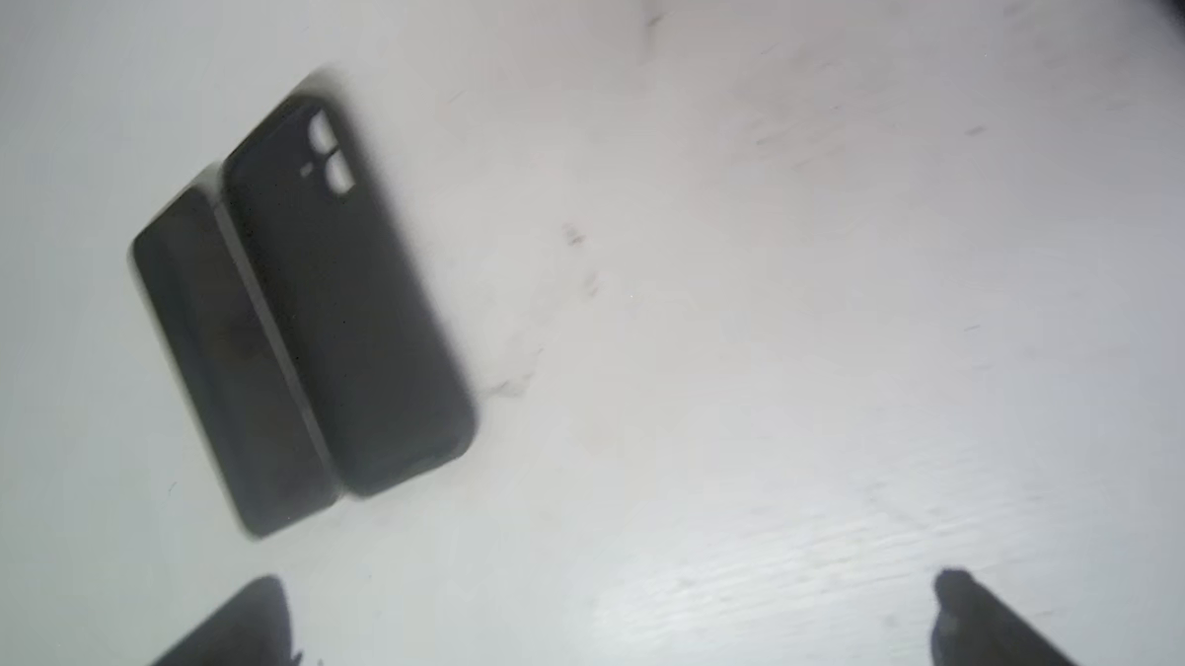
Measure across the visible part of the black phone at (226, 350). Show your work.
Actual size ≈ 14.6 cm
Endpoints: (166, 208), (297, 519)
Apparent size = sqrt((297 - 166)^2 + (519 - 208)^2) = 337 px
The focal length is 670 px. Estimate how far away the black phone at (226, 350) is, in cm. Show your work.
Distance from the camera = focal length * actual size / apparent size = 670 * 14.6 / 337 = 29.0 cm
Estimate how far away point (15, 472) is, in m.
0.400
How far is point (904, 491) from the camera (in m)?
0.200
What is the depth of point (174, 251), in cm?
30.9
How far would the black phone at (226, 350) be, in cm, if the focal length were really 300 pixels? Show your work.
Distance from the camera = focal length * actual size / apparent size = 300 * 14.6 / 337 = 13.0 cm
